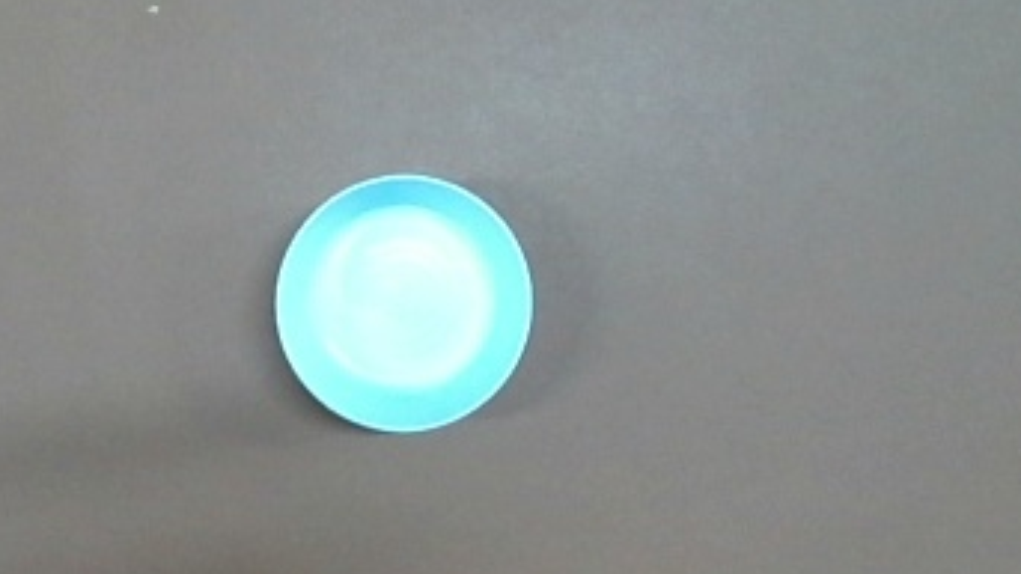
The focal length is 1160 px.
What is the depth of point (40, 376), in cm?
58.9
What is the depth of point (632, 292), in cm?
57.6
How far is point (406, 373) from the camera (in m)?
0.58
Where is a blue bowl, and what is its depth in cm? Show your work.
Location: (400, 310)
Opposite edges: (275, 303), (531, 303)
Apparent span = 531 - 275 = 256 px
Physical span: about 12.4 cm
Distance from the camera = focal length * physical span / apparent span = 1160 * 12.4 / 256 = 56.2 cm
